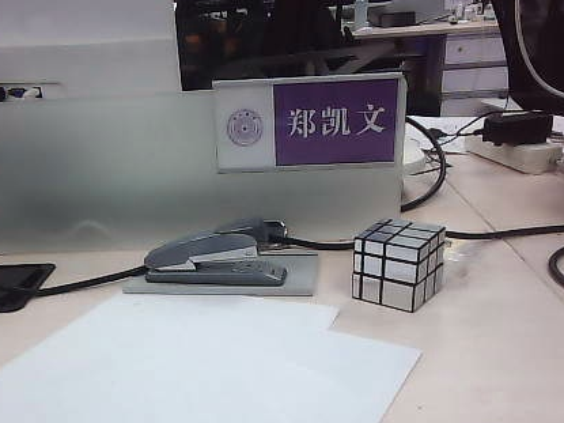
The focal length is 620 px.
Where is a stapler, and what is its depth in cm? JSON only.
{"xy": [222, 256], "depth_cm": 58.0}
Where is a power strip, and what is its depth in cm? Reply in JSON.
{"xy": [529, 158], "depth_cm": 84.5}
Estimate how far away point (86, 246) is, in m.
0.704
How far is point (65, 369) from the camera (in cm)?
47.0
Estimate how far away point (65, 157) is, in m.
0.662
